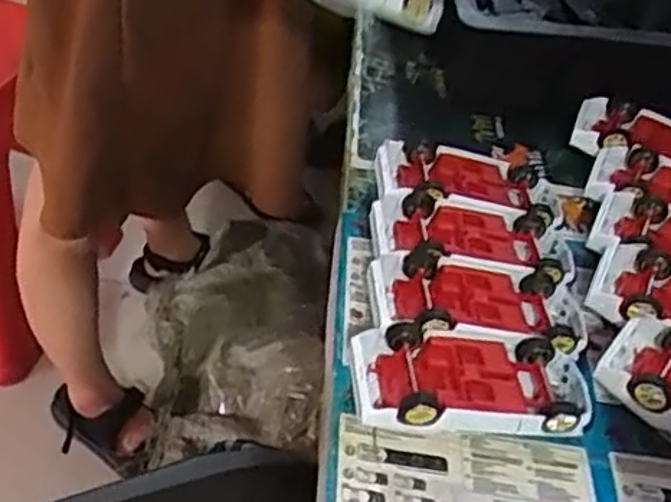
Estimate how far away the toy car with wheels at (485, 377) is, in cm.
45.2
